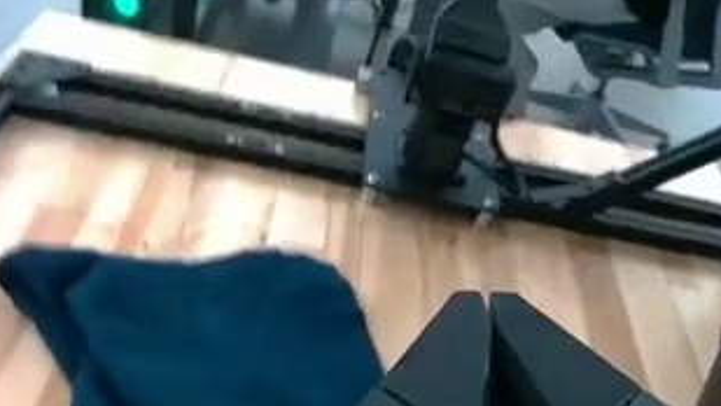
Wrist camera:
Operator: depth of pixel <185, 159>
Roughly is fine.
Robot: Somewhere near 68 cm.
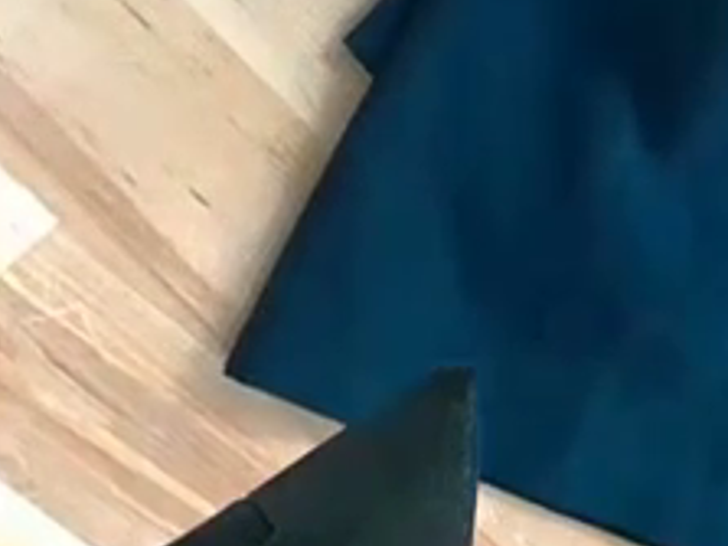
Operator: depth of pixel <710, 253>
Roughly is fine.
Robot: Somewhere near 21 cm.
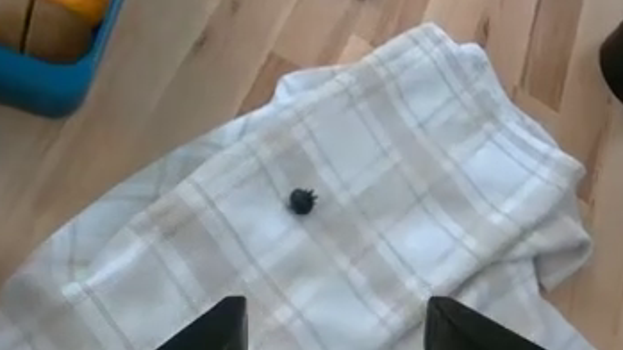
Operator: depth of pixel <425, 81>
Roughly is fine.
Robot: Somewhere near 40 cm.
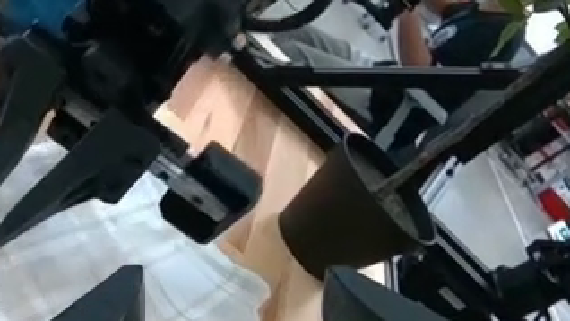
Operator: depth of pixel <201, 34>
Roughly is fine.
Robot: Somewhere near 25 cm.
